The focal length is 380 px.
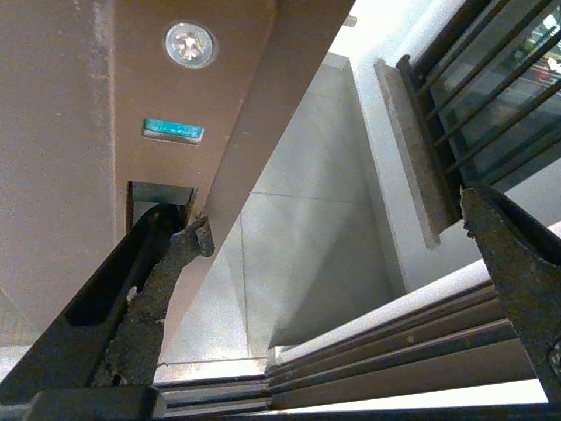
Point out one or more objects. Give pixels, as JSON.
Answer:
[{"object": "black recessed handle", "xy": [108, 286]}]

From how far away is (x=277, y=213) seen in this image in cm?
136.1

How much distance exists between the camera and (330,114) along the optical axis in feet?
5.319

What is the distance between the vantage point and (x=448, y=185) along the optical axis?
123.5cm

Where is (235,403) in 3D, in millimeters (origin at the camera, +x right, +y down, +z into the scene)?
(-131, 566, 1099)

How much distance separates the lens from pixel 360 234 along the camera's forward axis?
4.744ft

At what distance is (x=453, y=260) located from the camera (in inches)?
45.45

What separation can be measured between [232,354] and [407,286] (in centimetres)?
66.1

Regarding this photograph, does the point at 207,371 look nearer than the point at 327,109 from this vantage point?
Yes

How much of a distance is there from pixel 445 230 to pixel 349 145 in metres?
0.559

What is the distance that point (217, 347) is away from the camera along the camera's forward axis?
113.4cm

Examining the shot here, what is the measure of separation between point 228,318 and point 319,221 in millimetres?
486

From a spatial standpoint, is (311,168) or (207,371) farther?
(311,168)

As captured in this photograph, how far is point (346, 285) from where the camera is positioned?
1349mm

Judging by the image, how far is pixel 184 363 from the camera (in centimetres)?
108.8

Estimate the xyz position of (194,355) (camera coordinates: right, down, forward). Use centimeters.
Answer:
(-25.0, 42.4, 110.3)

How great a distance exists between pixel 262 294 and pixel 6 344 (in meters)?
0.691
